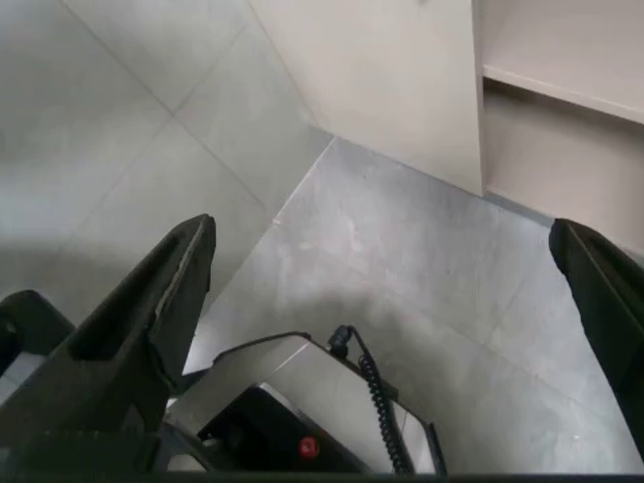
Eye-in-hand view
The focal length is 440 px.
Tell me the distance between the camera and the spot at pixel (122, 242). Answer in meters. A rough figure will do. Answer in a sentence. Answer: From the lens, the spot at pixel (122, 242) is about 0.80 m away.
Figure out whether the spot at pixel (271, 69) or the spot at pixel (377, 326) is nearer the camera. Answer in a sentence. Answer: Of the spot at pixel (377, 326) and the spot at pixel (271, 69), the lower depth value goes to the spot at pixel (271, 69).
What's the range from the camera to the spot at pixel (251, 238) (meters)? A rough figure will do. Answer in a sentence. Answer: The distance between the lens and the spot at pixel (251, 238) is 1.02 m.
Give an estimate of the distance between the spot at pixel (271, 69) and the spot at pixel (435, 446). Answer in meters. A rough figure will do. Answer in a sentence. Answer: The segment joining the spot at pixel (271, 69) and the spot at pixel (435, 446) has a length of 0.73 m.
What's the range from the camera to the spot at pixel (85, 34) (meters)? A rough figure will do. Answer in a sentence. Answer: The spot at pixel (85, 34) sits 0.59 m from the camera.
